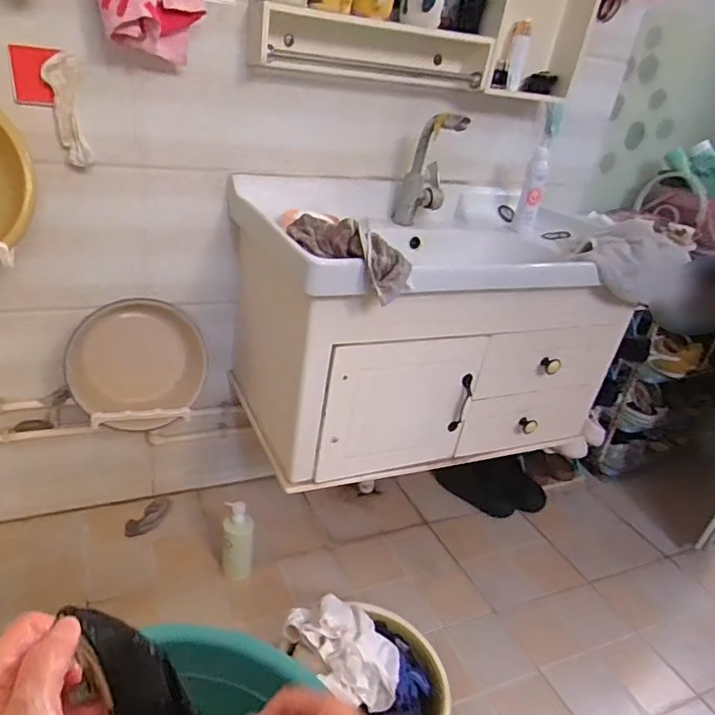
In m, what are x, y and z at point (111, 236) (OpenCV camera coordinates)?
(-0.544, -0.262, 1.126)

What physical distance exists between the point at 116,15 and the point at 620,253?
3.195 ft

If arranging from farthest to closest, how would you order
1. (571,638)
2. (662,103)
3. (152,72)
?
(662,103) > (571,638) > (152,72)

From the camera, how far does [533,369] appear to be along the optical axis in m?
1.182

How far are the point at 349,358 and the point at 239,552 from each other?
598 mm

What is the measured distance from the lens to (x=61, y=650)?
0.240m

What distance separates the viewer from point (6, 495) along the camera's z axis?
50.61 inches

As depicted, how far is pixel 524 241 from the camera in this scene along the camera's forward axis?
4.423 ft

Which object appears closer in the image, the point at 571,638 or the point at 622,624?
the point at 571,638

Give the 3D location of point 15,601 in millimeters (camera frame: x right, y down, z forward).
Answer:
(-819, 587, 1168)

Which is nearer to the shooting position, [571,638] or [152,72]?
[152,72]

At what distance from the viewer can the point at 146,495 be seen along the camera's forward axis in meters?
1.451

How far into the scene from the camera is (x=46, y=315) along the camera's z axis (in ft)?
3.672

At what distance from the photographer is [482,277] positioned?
1.420m

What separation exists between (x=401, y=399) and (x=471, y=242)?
1.693 feet

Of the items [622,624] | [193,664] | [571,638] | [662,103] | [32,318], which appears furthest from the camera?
[662,103]

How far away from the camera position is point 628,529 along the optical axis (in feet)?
5.536

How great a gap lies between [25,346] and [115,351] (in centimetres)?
22.1

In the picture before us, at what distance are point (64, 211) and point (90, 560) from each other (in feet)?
2.766

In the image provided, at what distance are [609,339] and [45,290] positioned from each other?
1.236 m

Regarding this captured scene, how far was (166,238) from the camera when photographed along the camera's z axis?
46.26 inches

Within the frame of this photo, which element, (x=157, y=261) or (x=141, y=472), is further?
(x=141, y=472)

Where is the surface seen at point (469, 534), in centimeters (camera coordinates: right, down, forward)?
(31.0, 51.2, 154.4)
